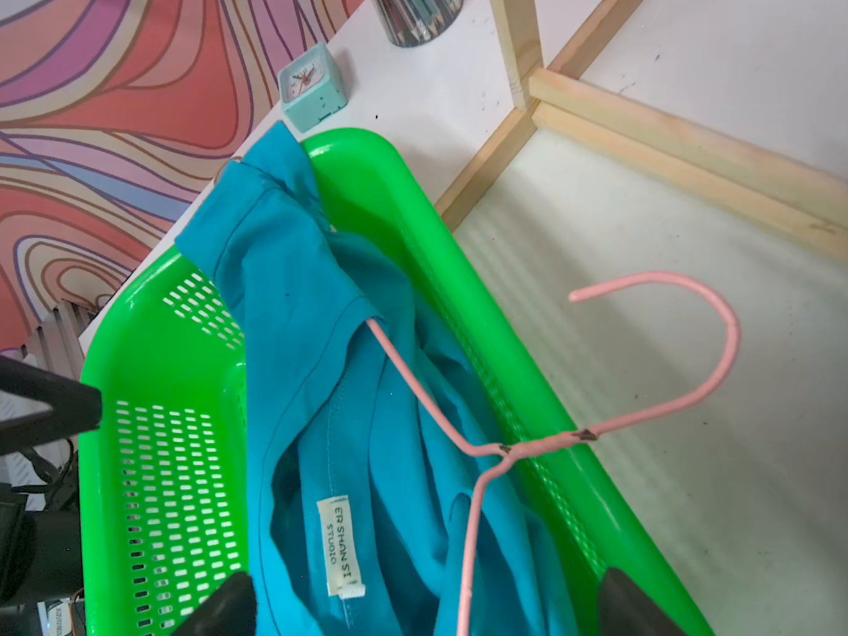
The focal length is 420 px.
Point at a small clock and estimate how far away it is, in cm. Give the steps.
Pixel: (310, 81)
Edges: (282, 107), (338, 70)
Apparent size = √((338 - 282)² + (107 - 70)²) = 67 px
Actual size ≈ 6.6 cm
Distance = focal length × actual size / apparent size = 420 × 6.6 / 67 = 41.4 cm
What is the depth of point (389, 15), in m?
0.40
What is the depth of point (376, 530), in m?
0.22
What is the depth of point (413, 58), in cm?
41.5
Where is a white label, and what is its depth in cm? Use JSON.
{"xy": [344, 577], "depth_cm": 18.9}
